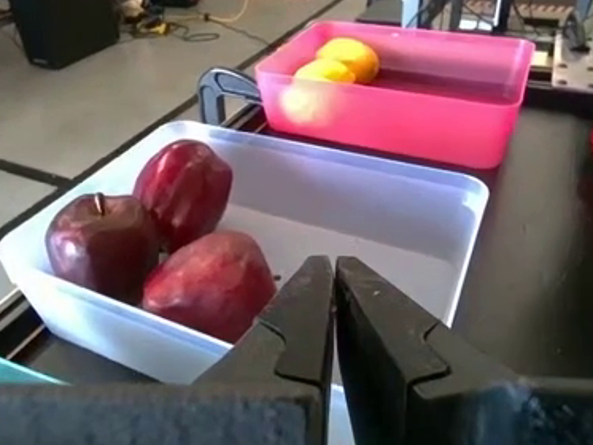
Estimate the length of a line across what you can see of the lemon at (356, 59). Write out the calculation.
Real size ~ 7.0 cm
Edge pixels: (327, 41), (376, 72)
Size in the image = sqrt((376 - 327)**2 + (72 - 41)**2) = 58 px
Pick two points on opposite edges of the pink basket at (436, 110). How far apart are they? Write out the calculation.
Real size ~ 25.3 cm
Edge pixels: (259, 64), (519, 107)
Size in the image = sqrt((519 - 259)**2 + (107 - 64)**2) = 264 px
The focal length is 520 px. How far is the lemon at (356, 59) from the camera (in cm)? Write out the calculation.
Distance from the camera = focal length * real size / size in the image = 520 * 7.0 / 58 = 62.8 cm
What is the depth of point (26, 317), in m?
0.324
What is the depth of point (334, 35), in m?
0.644
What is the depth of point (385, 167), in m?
0.358
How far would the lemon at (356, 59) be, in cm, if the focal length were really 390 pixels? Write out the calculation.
Distance from the camera = focal length * real size / size in the image = 390 * 7.0 / 58 = 47.1 cm
